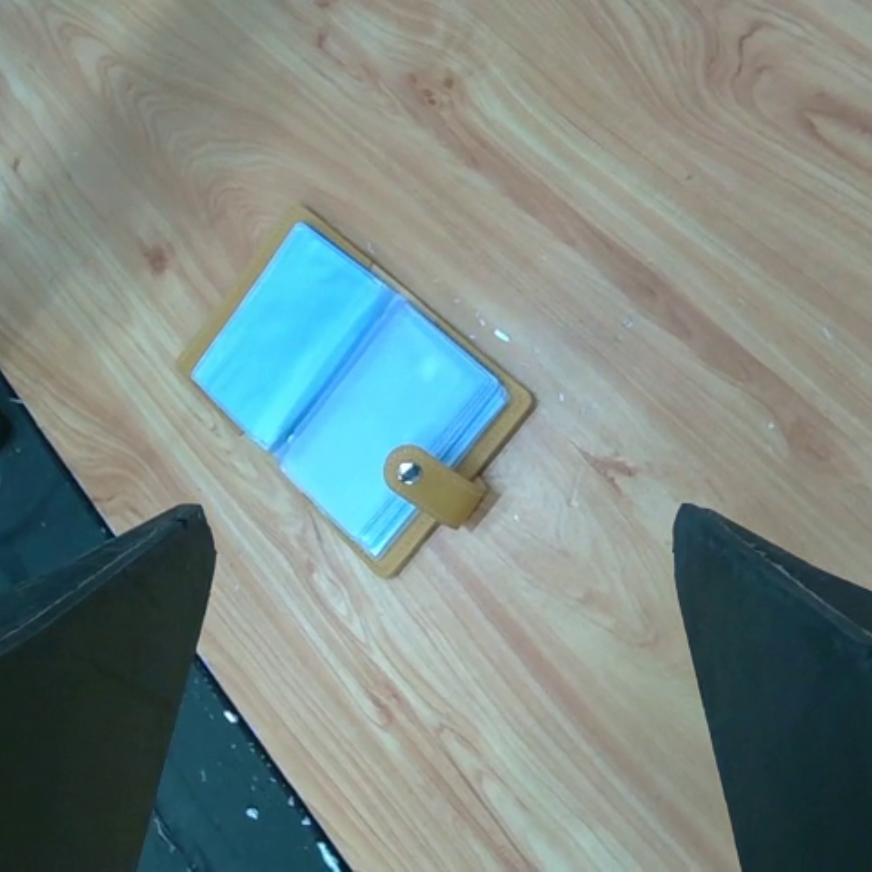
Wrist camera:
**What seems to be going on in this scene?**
A gripper with its dark jaws apart is positioned over an open card holder, perhaps to handle it.

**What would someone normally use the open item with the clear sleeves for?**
It is normally used for keeping cards or similar small flat items in its clear sleeves.

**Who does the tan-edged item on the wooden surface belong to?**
I can't tell who owns it from the photo.

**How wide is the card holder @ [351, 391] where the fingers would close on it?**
About 9.9 cm

